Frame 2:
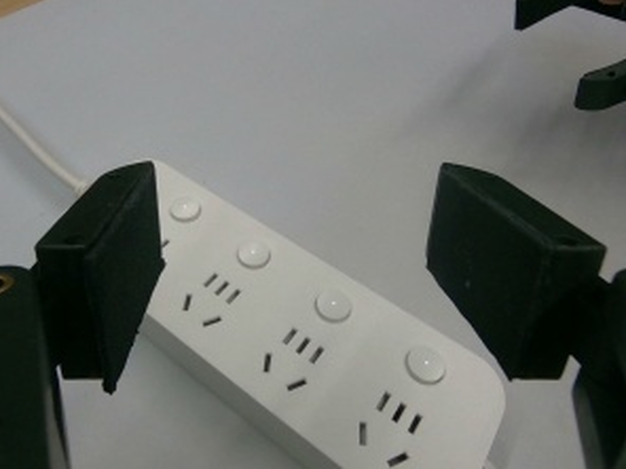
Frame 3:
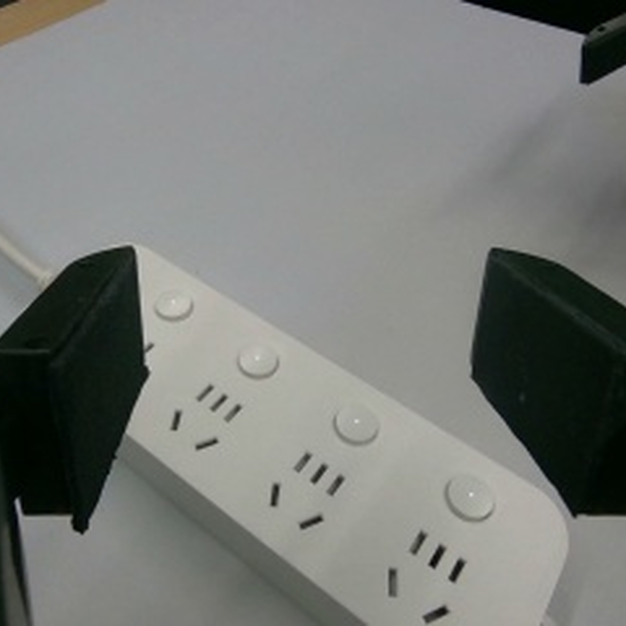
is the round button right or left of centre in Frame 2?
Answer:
Right
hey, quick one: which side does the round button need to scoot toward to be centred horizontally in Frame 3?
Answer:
Left
